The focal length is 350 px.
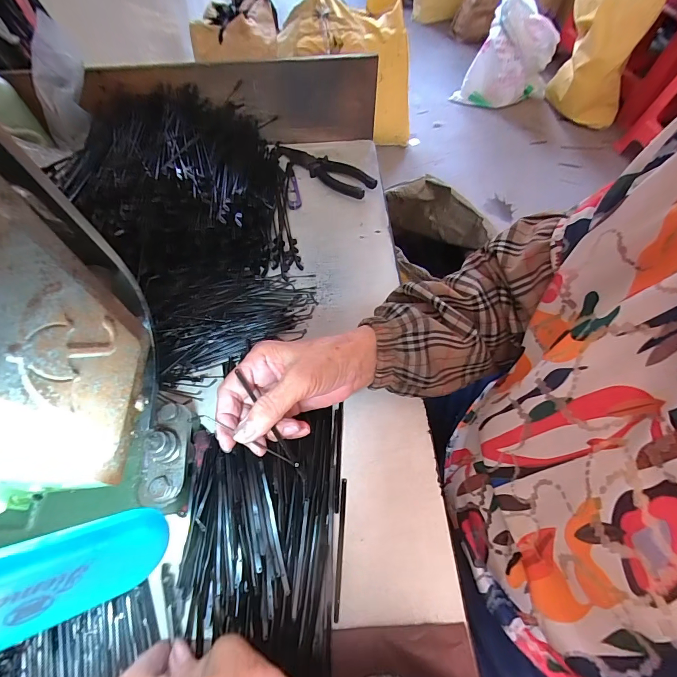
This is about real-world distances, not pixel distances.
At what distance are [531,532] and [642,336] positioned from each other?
16.9cm

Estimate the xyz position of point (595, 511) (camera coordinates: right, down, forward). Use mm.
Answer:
(159, 107, 214)

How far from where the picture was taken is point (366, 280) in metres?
0.426

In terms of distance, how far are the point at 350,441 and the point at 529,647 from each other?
25.3 cm

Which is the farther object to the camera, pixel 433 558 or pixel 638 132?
pixel 638 132

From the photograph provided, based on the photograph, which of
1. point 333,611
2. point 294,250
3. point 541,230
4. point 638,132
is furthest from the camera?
point 638,132

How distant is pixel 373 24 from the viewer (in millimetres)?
1605

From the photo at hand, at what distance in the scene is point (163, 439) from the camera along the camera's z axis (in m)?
0.275

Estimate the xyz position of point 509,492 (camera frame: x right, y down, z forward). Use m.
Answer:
(0.144, 0.130, 0.292)

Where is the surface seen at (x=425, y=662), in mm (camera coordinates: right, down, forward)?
(63, 232, 249)

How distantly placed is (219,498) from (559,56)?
292.0cm

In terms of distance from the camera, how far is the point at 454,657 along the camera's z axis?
0.248 meters

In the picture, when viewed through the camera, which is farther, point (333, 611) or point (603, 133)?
point (603, 133)

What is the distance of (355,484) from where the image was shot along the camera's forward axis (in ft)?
1.006

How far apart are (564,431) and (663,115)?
2271 millimetres

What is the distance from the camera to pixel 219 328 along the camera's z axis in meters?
0.380

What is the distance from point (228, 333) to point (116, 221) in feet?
0.580

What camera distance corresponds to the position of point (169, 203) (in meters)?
0.396

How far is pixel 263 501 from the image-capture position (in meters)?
0.282

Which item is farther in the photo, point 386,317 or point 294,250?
point 294,250

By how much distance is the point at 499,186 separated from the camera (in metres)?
1.691

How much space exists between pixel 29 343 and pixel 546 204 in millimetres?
2028

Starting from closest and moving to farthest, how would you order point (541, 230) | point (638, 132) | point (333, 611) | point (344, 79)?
point (333, 611) < point (541, 230) < point (344, 79) < point (638, 132)
